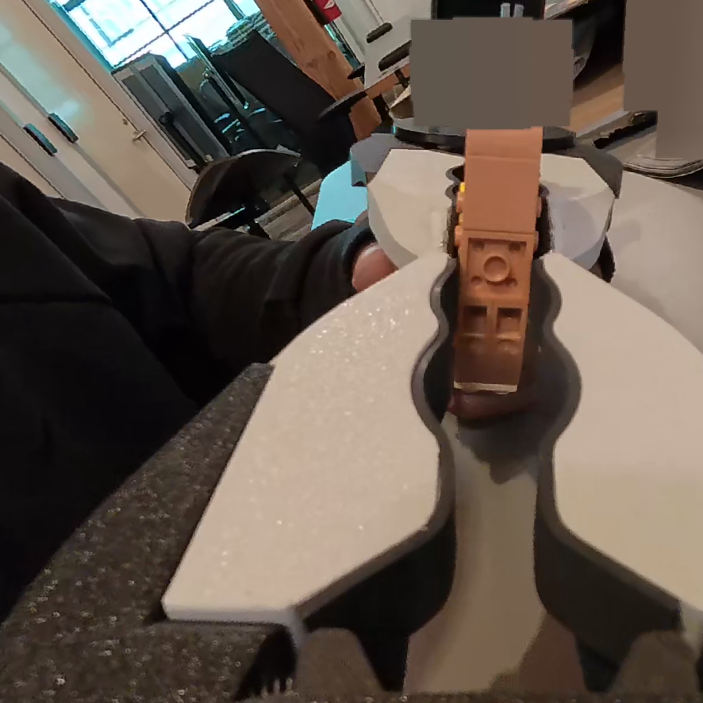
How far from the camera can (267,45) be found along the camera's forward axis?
2477 millimetres

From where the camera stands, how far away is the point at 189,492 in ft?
0.270

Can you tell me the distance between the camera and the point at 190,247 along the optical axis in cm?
42.2

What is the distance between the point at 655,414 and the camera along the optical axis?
0.080m

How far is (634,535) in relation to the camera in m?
0.067

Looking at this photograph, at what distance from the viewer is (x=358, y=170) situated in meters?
0.203

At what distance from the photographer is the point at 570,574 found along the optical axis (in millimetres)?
69

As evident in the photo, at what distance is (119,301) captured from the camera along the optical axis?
39.3 cm
